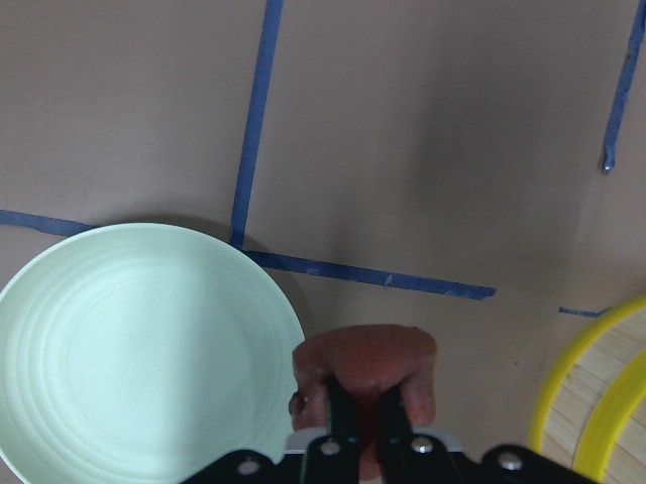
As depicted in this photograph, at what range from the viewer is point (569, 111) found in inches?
12.64

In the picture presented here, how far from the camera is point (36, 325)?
292 millimetres

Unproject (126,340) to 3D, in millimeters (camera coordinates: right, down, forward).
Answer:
(-130, 63, 305)

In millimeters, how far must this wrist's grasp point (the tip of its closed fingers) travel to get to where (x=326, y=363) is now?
20

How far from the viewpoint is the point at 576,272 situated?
34.0 centimetres

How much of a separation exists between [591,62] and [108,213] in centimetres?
33.7

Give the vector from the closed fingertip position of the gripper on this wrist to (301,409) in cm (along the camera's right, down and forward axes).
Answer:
(-2.1, 0.0, 0.0)

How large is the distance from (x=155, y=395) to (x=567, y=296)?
0.298 m

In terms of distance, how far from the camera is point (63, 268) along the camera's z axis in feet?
0.934

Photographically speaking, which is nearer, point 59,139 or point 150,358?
point 59,139

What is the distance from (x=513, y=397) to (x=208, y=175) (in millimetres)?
272

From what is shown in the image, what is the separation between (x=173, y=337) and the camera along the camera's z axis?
0.308 meters

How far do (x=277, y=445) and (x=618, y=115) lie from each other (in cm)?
32.6

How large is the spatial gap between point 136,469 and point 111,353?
8.3 cm

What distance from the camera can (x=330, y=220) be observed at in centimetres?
31.3

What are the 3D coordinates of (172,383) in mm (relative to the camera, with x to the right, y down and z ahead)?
(-103, 93, 313)

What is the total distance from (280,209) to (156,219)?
3.11 inches

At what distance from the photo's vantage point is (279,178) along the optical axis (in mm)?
306

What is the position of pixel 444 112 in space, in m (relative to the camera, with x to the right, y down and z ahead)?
(0.079, -0.088, 0.312)

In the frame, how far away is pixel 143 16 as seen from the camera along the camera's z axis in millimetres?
283

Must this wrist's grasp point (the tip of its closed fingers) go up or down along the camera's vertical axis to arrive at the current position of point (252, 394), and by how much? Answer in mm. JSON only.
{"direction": "down", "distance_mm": 46}

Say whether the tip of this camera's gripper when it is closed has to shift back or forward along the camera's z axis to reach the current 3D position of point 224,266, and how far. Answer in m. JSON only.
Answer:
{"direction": "forward", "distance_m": 0.135}

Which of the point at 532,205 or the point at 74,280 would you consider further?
the point at 532,205

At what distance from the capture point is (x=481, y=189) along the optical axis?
32.2 cm
